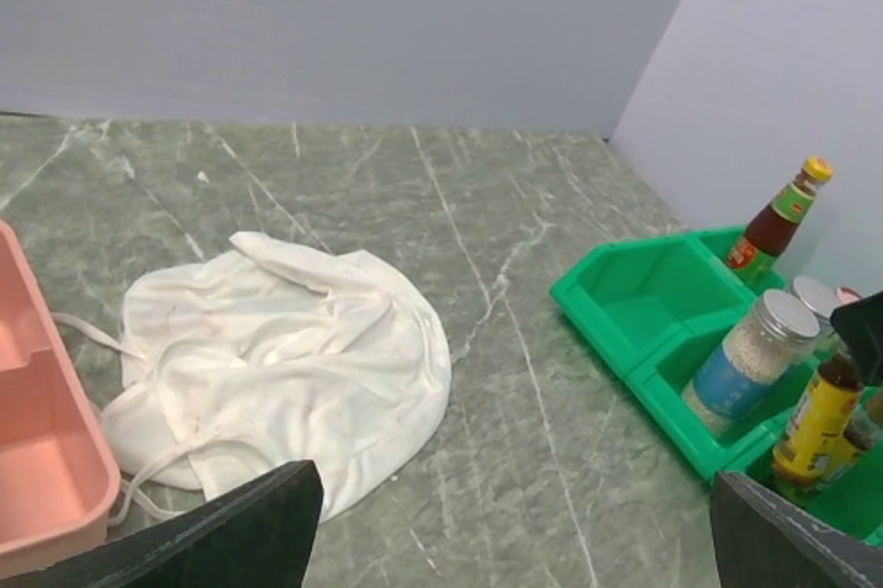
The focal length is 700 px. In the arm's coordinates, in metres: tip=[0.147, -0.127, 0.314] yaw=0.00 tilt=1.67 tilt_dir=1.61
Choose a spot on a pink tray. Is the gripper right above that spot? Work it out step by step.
Pink tray: pixel (47, 476)
Going straight down, the gripper lands: below the picture
Error right in the picture ≈ -0.184 m
Error up in the picture ≈ 0.160 m
Picture right, in the arm's axes = (cos(yaw), sin(yaw)) = (cos(0.00), sin(0.00)) = (1.000, 0.000)
Picture up, in the arm's axes = (-sin(yaw), cos(yaw)) = (0.000, 1.000)
Move = error right · picture right + error up · picture up = -0.184 · (1.000, 0.000) + 0.160 · (0.000, 1.000) = (-0.184, 0.160) m
Goal = tip + move = (0.147, -0.127) + (-0.184, 0.160) = (-0.037, 0.033) m
Distance to move = √((-0.184)² + 0.160²) = 0.244 m
Lined up (within 0.02 m)? 0.244 ≥ 0.02, so no
